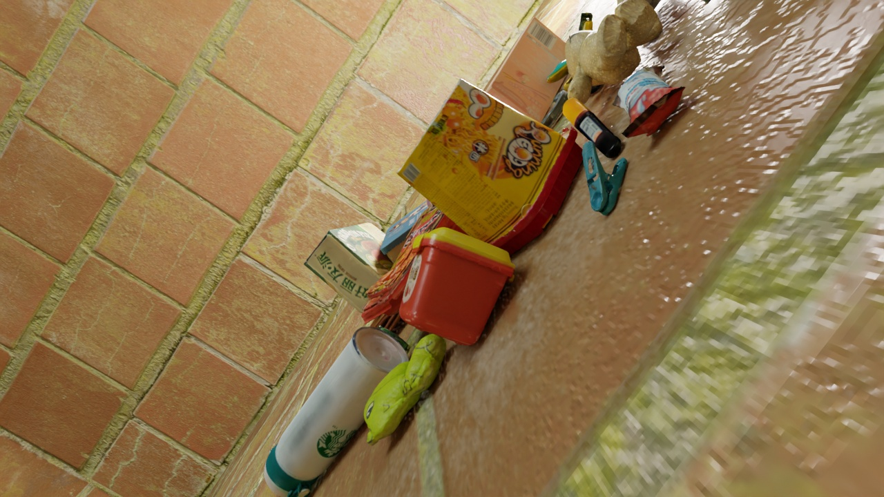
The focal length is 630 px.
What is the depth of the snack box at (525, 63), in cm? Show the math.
Edges: (555, 34), (511, 107)
Real size across the line of sight ~ 11.7 cm
Size in the image = sqrt((555 - 511)**2 + (107 - 34)**2) = 85 px
Depth = focal length * real size / size in the image = 630 * 11.7 / 85 = 86.7 cm
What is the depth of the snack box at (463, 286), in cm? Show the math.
Edges: (471, 236), (433, 333)
Real size across the line of sight ~ 8.4 cm
Size in the image = sqrt((471 - 433)**2 + (333 - 236)**2) = 104 px
Depth = focal length * real size / size in the image = 630 * 8.4 / 104 = 50.9 cm
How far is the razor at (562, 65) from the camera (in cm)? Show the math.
Edges: (590, 12), (553, 82)
Real size across the line of sight ~ 10.8 cm
Size in the image = sqrt((590 - 553)**2 + (82 - 12)**2) = 79 px
Depth = focal length * real size / size in the image = 630 * 10.8 / 79 = 86.1 cm
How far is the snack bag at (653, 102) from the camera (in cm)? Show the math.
Edges: (678, 87), (628, 137)
Real size across the line of sight ~ 4.8 cm
Size in the image = sqrt((678 - 628)**2 + (137 - 87)**2) = 71 px
Depth = focal length * real size / size in the image = 630 * 4.8 / 71 = 42.6 cm
